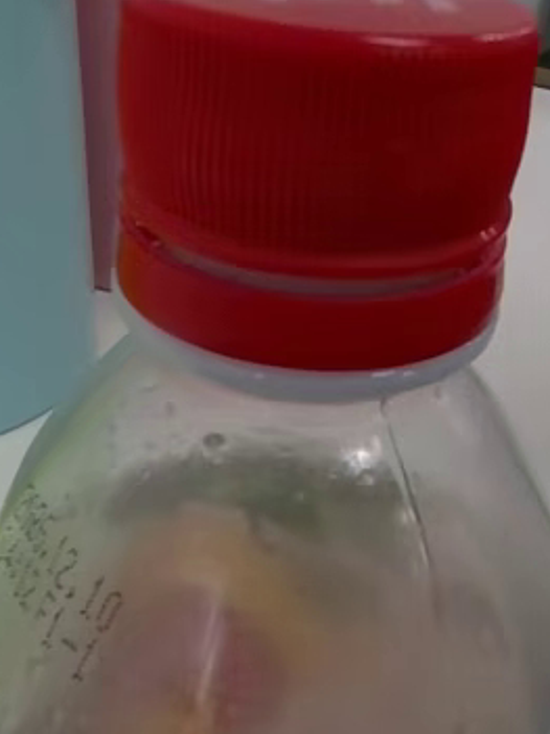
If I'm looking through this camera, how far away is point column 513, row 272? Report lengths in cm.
50.0 centimetres

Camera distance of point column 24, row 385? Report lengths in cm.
34.3 centimetres

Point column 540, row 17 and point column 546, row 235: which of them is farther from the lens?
point column 540, row 17

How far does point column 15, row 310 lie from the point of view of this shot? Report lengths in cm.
32.4 centimetres

